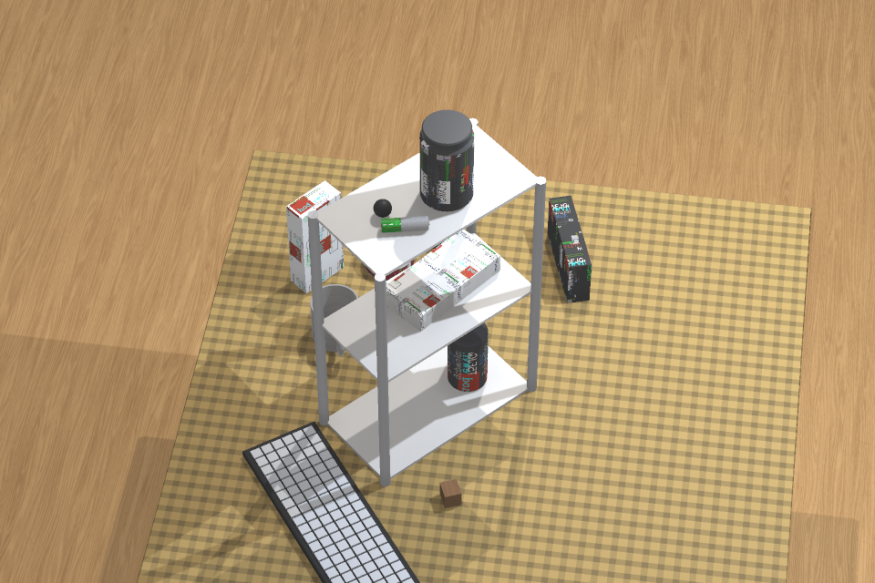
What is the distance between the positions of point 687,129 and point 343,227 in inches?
79.01

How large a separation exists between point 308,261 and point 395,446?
378mm

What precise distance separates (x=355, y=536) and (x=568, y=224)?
0.695 meters

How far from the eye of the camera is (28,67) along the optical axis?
18.930 ft

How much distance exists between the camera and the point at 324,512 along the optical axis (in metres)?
4.023

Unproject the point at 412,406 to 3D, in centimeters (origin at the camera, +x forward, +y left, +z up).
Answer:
(417.8, 4.1, -18.9)

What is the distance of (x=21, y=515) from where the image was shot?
4.944 metres

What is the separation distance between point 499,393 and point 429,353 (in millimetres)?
296

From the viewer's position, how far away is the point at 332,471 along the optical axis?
13.374ft

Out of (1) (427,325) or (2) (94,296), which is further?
(2) (94,296)

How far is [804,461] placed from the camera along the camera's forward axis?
5.030m

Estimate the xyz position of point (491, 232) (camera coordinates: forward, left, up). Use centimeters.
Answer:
(444.1, -9.5, 10.3)

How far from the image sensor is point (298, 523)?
13.152ft

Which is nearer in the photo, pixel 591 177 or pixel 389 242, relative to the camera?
pixel 389 242

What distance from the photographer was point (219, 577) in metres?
3.961

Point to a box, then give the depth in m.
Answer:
(301, 237), 4.245 m

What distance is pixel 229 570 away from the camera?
13.024 ft

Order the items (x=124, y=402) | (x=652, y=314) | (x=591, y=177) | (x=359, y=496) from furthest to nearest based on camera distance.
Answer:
(x=591, y=177), (x=124, y=402), (x=652, y=314), (x=359, y=496)
